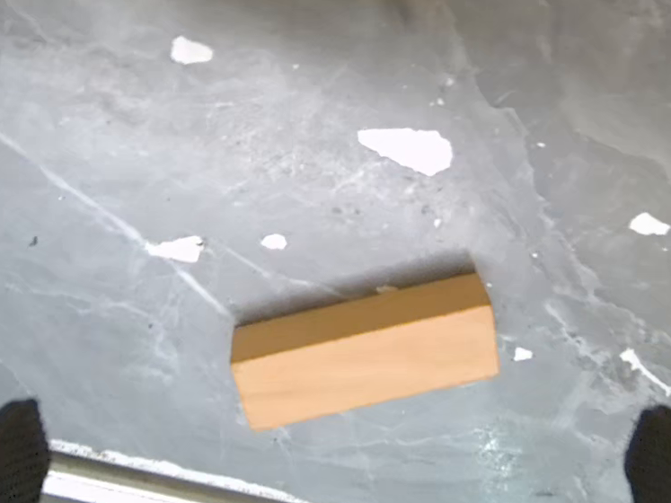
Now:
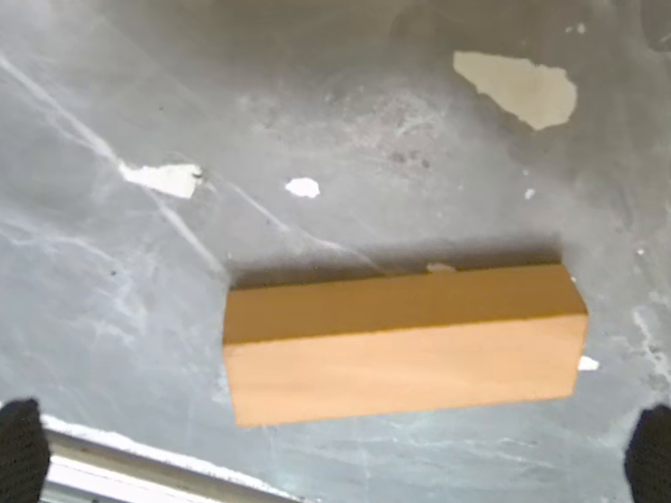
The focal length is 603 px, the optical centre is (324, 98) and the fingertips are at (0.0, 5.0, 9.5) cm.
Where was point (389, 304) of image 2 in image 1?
[348, 318]
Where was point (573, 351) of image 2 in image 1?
[489, 336]
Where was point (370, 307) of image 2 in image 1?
[335, 323]
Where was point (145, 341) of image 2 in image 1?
[179, 378]
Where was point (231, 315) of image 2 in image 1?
[236, 345]
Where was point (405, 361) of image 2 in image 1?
[365, 360]
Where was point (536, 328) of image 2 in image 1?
[457, 320]
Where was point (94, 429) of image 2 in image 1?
[150, 460]
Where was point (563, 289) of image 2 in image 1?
[477, 290]
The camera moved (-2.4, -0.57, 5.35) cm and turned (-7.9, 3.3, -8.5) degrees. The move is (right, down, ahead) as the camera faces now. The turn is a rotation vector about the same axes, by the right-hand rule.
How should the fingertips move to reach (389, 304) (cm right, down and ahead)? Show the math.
Same point in image 1: (348, 318)
Lens distortion: small
Without the rotation = (348, 318) rotated by (7.9, -3.3, 8.5) degrees = (288, 227)
Parallax in x = 288 − 389 = -101 px
Pixels from centre = 288 − 324 = -36 px
Depth = (focal length × move right − pixels from centre × move ahead) ÷ parallax = (603 × (-2.4) − (-36) × 5.35) ÷ (-101) = (-1447.2 − (-192.6)) ÷ (-101) = -1254.6 ÷ (-101) = 12.4 cm
Right of the camera ≈ 1.3 cm
Down from the camera ≈ 4.0 cm
From the fingertips = (right, down, depth) − fingertips = (1.3, 4.0, 12.4) − (0.0, 5.0, 9.5) = (1.3, -1.0, 2.9) cm
Is that point where the fingertips would close? no
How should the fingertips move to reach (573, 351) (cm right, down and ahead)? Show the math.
Same point in image 1: (489, 336)
Lens distortion: small
Without the rotation = (489, 336) rotated by (7.9, -3.3, 8.5) degrees = (417, 260)
Parallax in x = 417 − 573 = -156 px
Pixels from centre = 417 − 324 = 93 px
Depth = (focal length × move right − pixels from centre × move ahead) ÷ parallax = (603 × (-2.4) − 93 × 5.35) ÷ (-156) = (-1447.2 − 497.55) ÷ (-156) = -1944.75 ÷ (-156) = 12.5 cm
Right of the camera ≈ 5.2 cm
Down from the camera ≈ 4.9 cm
From the fingertips = (right, down, depth) − fingertips = (5.2, 4.9, 12.5) − (0.0, 5.0, 9.5) = (5.2, -0.1, 3.0) cm
Is that point where the fingertips would close? no
